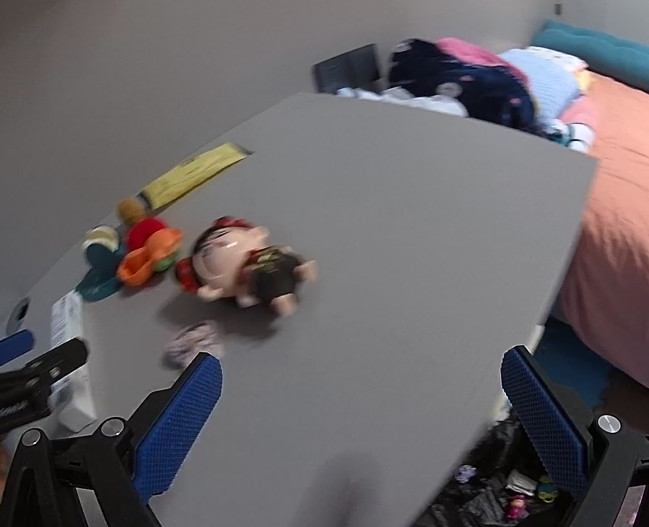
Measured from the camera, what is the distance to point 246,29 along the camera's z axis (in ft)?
1.441

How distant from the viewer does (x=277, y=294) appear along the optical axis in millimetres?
209

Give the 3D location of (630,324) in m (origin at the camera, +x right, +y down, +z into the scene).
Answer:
(0.730, 0.156, 0.565)

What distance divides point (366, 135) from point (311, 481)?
36.2cm

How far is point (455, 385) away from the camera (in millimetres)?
173

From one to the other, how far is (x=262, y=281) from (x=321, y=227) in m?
0.099

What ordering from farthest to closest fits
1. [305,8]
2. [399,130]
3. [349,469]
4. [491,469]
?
[491,469]
[305,8]
[399,130]
[349,469]

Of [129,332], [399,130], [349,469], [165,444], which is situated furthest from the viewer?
[399,130]

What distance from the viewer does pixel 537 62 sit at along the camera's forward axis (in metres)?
0.767

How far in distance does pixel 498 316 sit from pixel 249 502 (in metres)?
0.187

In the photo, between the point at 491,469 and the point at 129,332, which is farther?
the point at 491,469

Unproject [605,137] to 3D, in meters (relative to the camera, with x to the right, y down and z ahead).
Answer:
(0.846, -0.387, 0.726)

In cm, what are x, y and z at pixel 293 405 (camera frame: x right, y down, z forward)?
(-1.9, 8.3, 18.9)

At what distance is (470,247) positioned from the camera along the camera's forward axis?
0.237 meters

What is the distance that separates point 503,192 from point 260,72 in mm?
436

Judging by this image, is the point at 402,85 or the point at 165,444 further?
the point at 402,85

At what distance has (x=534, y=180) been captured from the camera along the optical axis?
27.1 cm

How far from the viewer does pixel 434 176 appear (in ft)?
0.999

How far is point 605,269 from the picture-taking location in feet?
1.870

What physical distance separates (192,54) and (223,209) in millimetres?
270

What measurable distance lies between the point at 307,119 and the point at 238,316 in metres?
0.332

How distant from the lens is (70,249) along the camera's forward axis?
1.296 feet

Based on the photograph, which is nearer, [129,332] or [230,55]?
[129,332]
